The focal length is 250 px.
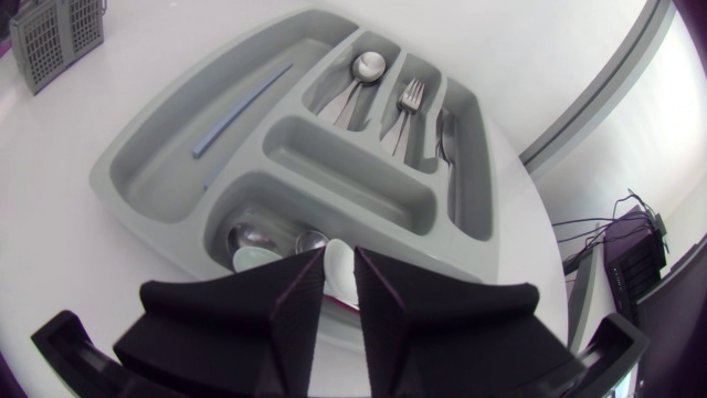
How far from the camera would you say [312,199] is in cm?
14.1

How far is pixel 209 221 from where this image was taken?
117mm

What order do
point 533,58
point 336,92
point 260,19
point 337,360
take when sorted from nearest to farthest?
point 337,360
point 336,92
point 260,19
point 533,58

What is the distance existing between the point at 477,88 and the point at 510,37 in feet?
0.58

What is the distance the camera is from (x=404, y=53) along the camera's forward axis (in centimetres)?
29.4

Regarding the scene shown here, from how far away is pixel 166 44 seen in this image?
9.01 inches

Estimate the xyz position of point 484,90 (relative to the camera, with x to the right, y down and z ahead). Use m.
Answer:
(0.373, -0.254, 0.556)

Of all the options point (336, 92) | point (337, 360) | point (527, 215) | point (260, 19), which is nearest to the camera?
point (337, 360)

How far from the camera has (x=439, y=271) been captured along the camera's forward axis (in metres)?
0.15

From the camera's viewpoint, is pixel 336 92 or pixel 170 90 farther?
pixel 336 92

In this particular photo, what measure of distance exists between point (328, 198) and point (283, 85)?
6.74 inches

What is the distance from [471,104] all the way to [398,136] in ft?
0.52

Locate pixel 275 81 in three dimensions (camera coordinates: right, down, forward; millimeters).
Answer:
(-75, -116, 254)

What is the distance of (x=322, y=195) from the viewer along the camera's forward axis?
0.467 feet

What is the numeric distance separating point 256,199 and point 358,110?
0.17 m

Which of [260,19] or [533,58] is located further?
[533,58]

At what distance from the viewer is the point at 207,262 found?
4.16 inches

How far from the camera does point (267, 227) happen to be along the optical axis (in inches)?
6.07

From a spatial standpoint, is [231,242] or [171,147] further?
[171,147]

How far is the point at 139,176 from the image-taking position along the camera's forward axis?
0.14m

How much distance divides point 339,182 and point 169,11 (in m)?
0.44

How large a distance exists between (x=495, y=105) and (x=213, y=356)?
2.430 feet

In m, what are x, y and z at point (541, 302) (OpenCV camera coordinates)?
(0.253, 0.148, 0.220)
